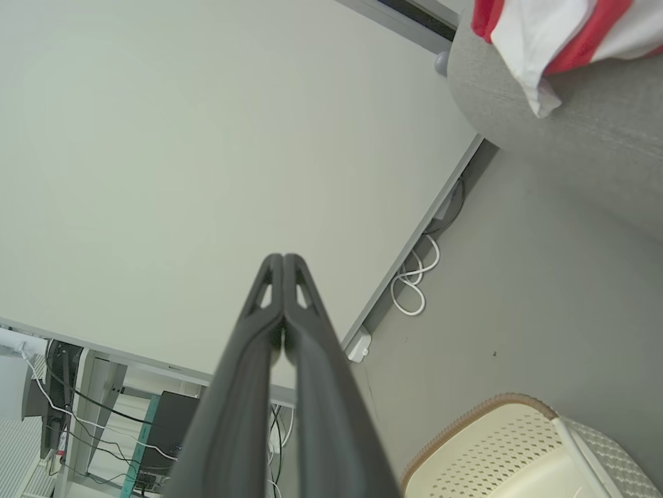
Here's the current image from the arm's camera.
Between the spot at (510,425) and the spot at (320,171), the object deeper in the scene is the spot at (320,171).
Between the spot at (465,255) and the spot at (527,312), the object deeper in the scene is the spot at (465,255).
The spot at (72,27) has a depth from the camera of 0.511 m.
